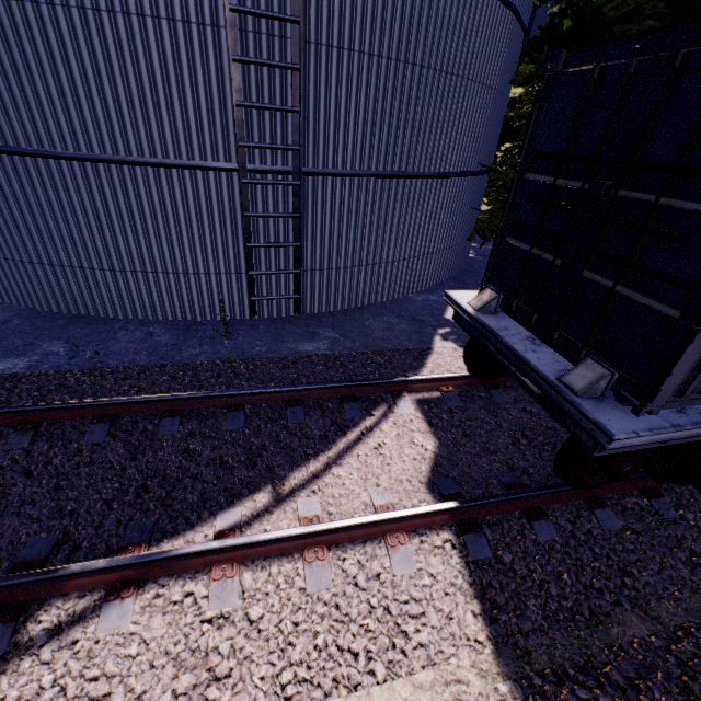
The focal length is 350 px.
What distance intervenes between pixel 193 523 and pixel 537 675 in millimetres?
3117

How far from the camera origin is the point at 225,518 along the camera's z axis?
3.39 meters

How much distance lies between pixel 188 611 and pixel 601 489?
4311 mm

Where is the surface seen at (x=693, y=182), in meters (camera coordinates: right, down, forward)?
(2.46, -1.20, 2.51)

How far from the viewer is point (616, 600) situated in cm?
316

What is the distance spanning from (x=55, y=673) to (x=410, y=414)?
4.03m

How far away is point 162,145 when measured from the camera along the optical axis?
5430 mm

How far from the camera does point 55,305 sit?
6809mm

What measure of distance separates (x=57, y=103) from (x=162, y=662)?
22.8ft

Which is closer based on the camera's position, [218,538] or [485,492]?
[218,538]

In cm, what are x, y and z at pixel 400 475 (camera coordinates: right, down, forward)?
(57, 143, 400)

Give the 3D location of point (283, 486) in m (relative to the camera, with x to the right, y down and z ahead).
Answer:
(-0.72, 1.47, 3.77)

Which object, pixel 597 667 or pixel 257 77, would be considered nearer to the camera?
pixel 597 667

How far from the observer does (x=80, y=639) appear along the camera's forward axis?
2562 millimetres

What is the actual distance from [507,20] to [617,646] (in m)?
10.5

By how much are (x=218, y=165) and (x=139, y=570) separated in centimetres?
559

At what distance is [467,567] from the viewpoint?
3.23m

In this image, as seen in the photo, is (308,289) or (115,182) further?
(308,289)

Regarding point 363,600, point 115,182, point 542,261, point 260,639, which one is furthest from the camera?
point 115,182

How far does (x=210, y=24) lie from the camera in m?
4.85

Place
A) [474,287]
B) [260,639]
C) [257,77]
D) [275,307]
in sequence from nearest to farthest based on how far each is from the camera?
[260,639]
[257,77]
[275,307]
[474,287]

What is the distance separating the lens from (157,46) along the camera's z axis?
4832mm

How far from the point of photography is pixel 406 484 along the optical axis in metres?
3.91
